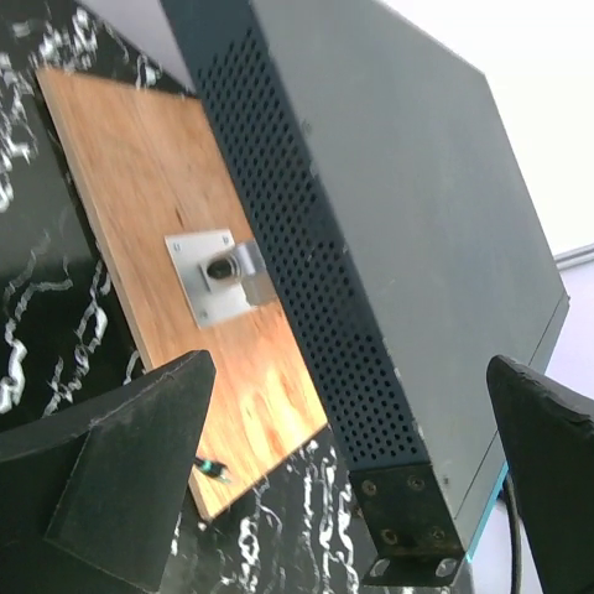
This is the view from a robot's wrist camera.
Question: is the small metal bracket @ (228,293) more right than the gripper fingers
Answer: nope

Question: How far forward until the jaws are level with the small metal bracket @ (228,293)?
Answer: 27.6 centimeters

